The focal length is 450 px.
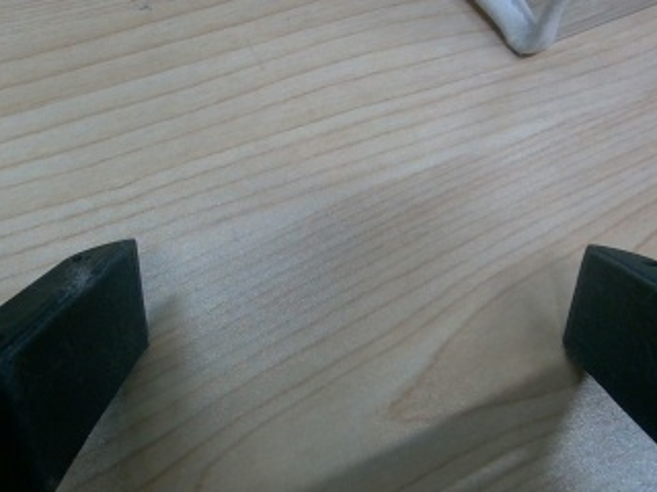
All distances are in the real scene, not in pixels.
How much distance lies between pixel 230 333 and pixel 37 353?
4.3 centimetres

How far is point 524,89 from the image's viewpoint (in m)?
0.129

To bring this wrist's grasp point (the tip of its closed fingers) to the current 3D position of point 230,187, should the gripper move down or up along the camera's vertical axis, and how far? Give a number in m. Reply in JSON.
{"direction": "up", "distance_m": 0.022}

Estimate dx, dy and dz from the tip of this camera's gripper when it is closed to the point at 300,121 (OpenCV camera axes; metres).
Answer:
(-0.014, -0.041, 0.007)

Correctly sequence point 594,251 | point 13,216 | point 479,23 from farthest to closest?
1. point 479,23
2. point 13,216
3. point 594,251

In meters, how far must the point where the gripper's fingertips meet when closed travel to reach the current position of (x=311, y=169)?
0.029

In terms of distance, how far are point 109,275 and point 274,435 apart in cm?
4.4

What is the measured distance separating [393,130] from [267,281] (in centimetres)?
5.4

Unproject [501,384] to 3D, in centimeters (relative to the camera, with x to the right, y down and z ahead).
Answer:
(3.6, 2.9, 9.4)

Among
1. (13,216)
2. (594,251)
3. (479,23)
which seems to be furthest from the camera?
(479,23)

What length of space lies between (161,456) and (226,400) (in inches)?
0.62

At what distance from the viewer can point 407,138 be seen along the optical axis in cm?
12.0

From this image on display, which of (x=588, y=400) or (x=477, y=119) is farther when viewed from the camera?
(x=477, y=119)

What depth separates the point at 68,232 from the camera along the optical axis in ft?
0.344

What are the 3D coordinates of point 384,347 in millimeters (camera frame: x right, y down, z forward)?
(12, 22, 96)

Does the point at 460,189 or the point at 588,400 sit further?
the point at 460,189

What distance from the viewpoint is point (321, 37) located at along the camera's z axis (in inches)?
5.33

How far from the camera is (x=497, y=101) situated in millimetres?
127

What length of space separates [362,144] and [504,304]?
5.3 cm

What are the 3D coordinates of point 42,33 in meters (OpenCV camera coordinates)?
(-0.088, -0.065, 0.133)

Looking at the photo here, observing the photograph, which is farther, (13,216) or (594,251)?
(13,216)

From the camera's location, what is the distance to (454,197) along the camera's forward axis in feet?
0.370

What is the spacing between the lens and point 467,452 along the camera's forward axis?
88 millimetres

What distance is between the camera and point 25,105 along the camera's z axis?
0.396 feet

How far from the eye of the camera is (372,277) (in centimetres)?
10.3

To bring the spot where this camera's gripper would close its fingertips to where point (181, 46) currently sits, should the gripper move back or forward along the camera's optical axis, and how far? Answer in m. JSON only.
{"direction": "forward", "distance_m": 0.018}

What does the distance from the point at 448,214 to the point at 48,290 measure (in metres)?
0.086
